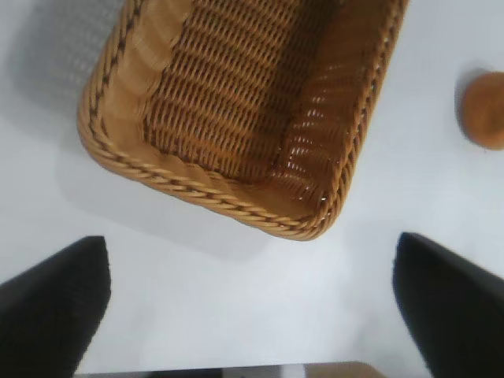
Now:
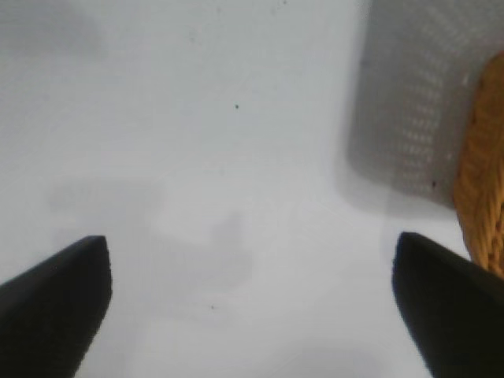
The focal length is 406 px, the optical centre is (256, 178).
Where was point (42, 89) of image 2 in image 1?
out of view
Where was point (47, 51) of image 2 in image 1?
out of view
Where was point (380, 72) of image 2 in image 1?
[46, 27]
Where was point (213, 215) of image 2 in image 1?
out of view
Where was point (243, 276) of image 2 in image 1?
out of view
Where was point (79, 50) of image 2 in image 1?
out of view
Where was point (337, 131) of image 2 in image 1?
[0, 78]
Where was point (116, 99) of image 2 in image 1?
out of view
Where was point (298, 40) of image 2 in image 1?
out of view
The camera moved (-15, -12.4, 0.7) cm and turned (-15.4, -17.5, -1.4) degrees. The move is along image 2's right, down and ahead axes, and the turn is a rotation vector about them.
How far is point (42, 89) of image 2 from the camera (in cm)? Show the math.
Match in image 1: out of view, so can't triangulate
Estimated depth ≈ 29.0 cm
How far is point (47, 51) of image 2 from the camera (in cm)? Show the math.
Match in image 1: out of view, so can't triangulate
Estimated depth ≈ 28.4 cm
